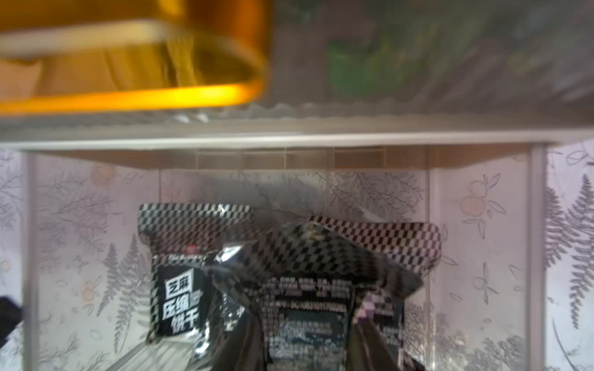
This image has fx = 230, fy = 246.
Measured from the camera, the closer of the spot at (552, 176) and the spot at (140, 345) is the spot at (552, 176).
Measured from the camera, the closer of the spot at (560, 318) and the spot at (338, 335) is the spot at (338, 335).
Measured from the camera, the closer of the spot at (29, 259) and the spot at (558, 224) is the spot at (558, 224).
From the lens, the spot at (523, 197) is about 132 mm away.
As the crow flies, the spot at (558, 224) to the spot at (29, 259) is 364 mm.
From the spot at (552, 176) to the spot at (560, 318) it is 73 mm.
